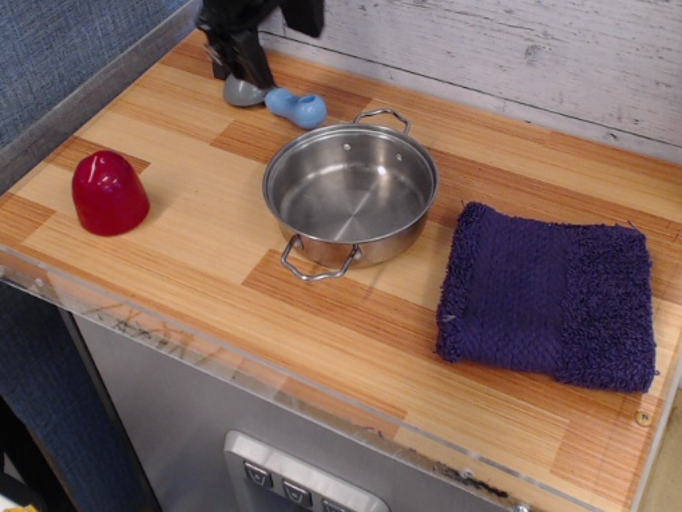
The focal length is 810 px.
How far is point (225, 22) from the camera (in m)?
0.47
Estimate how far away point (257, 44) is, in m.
0.48
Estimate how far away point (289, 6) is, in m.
0.52
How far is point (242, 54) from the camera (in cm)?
47.1
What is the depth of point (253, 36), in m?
0.47
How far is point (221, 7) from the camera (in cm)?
45.7
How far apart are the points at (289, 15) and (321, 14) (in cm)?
2.5
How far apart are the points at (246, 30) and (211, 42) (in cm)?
2.1
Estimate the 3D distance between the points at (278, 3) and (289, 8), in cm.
3.4
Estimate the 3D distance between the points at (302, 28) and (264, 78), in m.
0.06
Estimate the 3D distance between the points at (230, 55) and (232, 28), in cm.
1.9
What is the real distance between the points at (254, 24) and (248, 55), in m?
0.02
